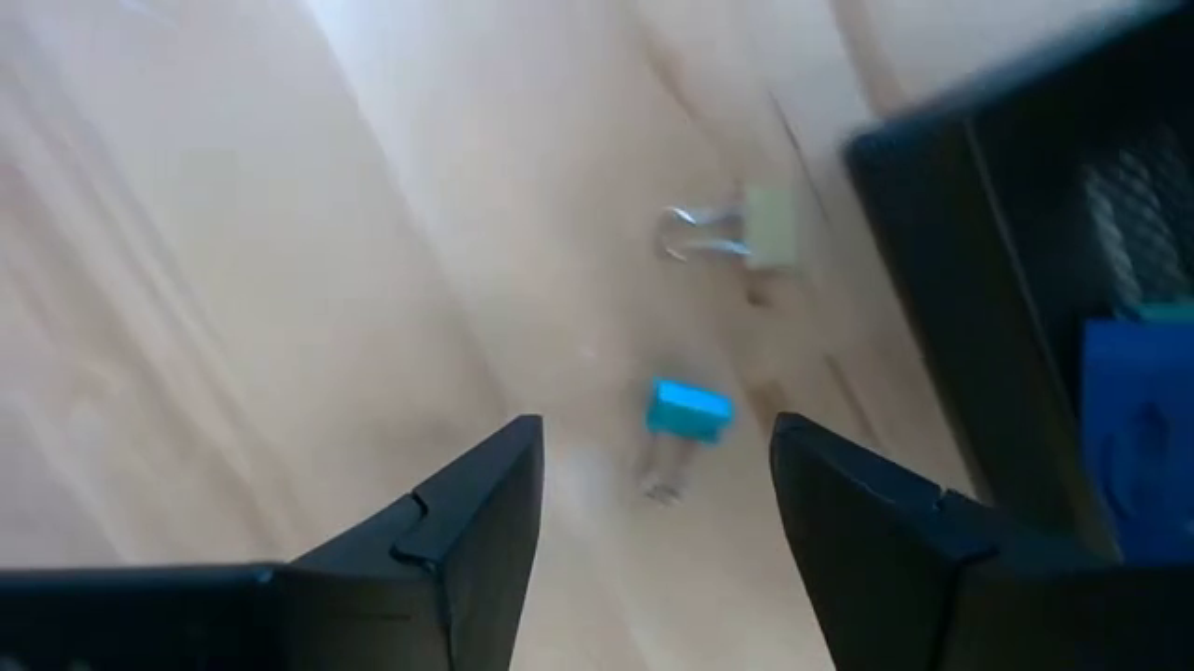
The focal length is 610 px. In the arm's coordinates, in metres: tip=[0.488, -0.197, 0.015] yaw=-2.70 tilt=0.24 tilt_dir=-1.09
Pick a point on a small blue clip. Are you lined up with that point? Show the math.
Small blue clip: at (687, 410)
Spot straight below the gripper: (663, 425)
Error right in the image ~ 0.004 m
Error up in the image ~ 0.004 m
Image right, in the arm's axes = (cos(yaw), sin(yaw)) = (cos(-2.70), sin(-2.70)) = (-0.904, -0.427)
Image up, in the arm's axes = (-sin(yaw), cos(yaw)) = (0.427, -0.904)
Move = error right * image right + error up * image up = 0.004 * (-0.904, -0.427) + 0.004 * (0.427, -0.904) = (-0.002, -0.005) m
Target = tip + move = (0.488, -0.197) + (-0.002, -0.005) = (0.486, -0.202) m
Length of the move = sqrt((-0.002)**2 + (-0.005)**2) = 0.005 m
Lined up (within 0.02 m)? 0.005 < 0.02, so yes
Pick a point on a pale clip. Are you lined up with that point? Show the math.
Pale clip: at (743, 226)
Spot straight below the gripper: (663, 425)
Error right in the image ~ 0.015 m
Error up in the image ~ 0.038 m
Image right, in the arm's axes = (cos(yaw), sin(yaw)) = (cos(-2.70), sin(-2.70)) = (-0.904, -0.427)
Image up, in the arm's axes = (-sin(yaw), cos(yaw)) = (0.427, -0.904)
Move = error right * image right + error up * image up = 0.015 * (-0.904, -0.427) + 0.038 * (0.427, -0.904) = (0.003, -0.041) m
Target = tip + move = (0.488, -0.197) + (0.003, -0.041) = (0.491, -0.238) m
Length of the move = sqrt(0.003**2 + (-0.041)**2) = 0.041 m
Lined up (within 0.02 m)? 0.041 >= 0.02, so no
